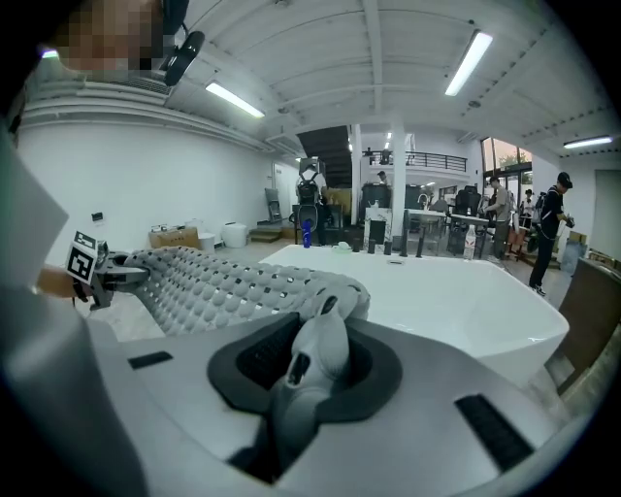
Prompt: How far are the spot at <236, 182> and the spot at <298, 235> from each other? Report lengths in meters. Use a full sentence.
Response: In the real scene, the spot at <236, 182> and the spot at <298, 235> are separated by 2.195 meters, point to point.

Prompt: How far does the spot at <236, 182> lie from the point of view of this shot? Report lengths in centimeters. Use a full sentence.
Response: The distance from the camera to the spot at <236, 182> is 343.1 centimeters.

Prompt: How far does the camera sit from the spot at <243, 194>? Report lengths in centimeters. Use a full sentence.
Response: Along the camera's viewing axis, the spot at <243, 194> is 369.6 centimeters out.

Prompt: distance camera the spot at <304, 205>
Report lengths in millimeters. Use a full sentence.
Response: The distance from the camera to the spot at <304, 205> is 2415 millimeters.

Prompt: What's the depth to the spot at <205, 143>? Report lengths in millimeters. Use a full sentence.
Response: Seen from the camera, the spot at <205, 143> lies at a depth of 2432 millimeters.

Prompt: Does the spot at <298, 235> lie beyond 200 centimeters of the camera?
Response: yep

